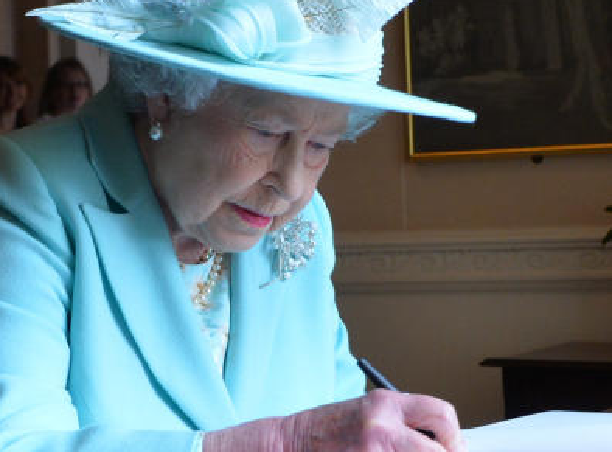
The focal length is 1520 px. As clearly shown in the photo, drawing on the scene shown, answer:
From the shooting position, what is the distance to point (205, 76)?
1.80 metres

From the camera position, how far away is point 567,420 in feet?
5.99

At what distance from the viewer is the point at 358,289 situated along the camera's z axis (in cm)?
454

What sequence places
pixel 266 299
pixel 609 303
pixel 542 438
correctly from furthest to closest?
pixel 609 303 → pixel 266 299 → pixel 542 438

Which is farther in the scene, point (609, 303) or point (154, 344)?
point (609, 303)

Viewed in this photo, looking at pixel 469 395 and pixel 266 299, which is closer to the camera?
pixel 266 299

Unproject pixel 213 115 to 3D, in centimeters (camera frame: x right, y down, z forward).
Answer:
(-11, -13, 181)

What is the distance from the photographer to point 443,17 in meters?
4.35

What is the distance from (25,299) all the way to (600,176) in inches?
111

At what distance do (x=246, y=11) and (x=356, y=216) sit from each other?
2.84m

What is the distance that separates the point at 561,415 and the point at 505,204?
8.13ft

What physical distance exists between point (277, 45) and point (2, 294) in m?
0.43

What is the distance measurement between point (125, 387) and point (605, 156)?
2715mm

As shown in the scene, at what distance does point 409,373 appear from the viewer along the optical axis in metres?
4.49

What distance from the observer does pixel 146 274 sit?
178 centimetres

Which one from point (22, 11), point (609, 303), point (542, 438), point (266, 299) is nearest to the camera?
point (542, 438)

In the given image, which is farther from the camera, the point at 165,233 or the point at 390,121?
the point at 390,121

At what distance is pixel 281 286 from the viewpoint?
2.02m

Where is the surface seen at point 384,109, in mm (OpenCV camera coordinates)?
(92, -136, 1779)

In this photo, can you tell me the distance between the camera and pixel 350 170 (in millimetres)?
4552

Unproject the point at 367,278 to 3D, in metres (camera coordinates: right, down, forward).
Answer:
(0.18, 0.16, 4.52)

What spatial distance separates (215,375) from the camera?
1795 mm

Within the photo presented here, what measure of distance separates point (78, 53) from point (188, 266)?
6.71 meters
